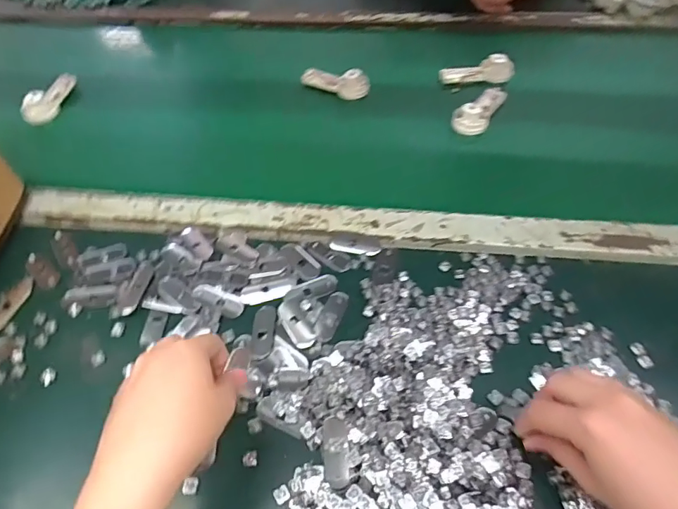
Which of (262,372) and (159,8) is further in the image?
(159,8)

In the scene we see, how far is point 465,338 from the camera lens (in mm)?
399

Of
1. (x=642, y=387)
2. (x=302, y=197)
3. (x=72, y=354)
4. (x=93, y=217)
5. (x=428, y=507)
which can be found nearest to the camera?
(x=428, y=507)

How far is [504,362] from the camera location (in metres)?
0.388

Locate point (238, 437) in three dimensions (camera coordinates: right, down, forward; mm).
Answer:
(-76, 138, 364)

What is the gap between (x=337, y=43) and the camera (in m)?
0.721

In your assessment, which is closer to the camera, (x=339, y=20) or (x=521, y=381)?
(x=521, y=381)

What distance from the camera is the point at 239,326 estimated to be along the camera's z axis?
0.424 m

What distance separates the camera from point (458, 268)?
1.454 ft

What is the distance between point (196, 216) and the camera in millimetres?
507

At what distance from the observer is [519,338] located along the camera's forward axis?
1.314 ft

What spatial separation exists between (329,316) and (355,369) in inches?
2.20

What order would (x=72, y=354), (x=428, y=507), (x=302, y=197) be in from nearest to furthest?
(x=428, y=507)
(x=72, y=354)
(x=302, y=197)

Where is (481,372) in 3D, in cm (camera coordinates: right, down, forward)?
(11.6, 9.6, 38.4)

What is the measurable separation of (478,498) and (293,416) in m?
0.146

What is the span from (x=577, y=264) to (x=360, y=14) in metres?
0.526

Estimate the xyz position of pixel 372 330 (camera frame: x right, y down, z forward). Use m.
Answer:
(0.029, 0.066, 0.412)

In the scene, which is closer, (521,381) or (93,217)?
(521,381)

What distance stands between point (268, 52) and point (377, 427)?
1.955 feet

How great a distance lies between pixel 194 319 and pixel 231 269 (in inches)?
2.31

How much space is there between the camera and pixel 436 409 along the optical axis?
1.180 feet

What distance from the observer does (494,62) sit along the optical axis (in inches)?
24.76

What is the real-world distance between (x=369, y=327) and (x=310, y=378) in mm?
67
